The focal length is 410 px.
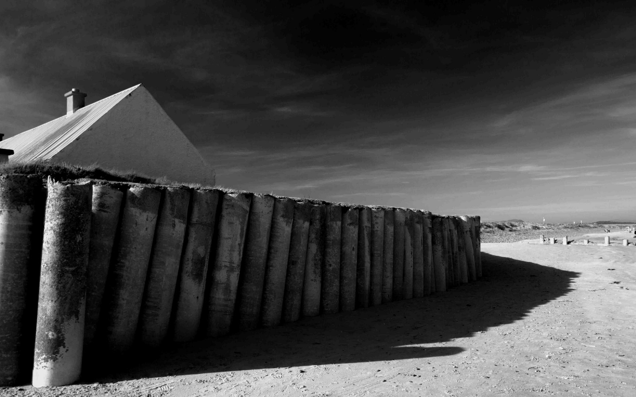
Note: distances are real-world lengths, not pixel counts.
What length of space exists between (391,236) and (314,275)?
215cm

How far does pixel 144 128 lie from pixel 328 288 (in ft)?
31.5

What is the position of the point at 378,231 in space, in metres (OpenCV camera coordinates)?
(1.15, 0.63, 7.69)

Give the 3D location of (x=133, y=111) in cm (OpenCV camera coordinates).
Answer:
(-588, -279, 1302)

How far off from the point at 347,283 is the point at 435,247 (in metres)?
3.30

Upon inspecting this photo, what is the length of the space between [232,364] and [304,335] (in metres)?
1.30

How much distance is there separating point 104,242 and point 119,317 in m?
0.87

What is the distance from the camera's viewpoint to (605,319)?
6828 millimetres

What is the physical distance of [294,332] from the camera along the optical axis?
5.73m

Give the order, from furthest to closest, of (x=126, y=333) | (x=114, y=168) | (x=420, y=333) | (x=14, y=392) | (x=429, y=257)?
(x=114, y=168)
(x=429, y=257)
(x=420, y=333)
(x=126, y=333)
(x=14, y=392)

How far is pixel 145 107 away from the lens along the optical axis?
13320 mm

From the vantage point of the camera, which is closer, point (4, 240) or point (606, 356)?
point (4, 240)

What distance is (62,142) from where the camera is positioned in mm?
11820

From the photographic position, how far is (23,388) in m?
3.99

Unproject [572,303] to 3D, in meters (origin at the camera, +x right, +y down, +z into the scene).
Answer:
(5.05, 2.08, 8.09)

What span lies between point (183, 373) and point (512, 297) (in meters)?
7.10

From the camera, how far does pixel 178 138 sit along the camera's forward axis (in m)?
14.2

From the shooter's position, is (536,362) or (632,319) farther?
(632,319)

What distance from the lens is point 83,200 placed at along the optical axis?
4.20 metres

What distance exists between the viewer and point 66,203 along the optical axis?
13.4ft

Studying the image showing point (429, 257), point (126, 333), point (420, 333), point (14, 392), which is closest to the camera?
point (14, 392)

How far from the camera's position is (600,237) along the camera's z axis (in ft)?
106
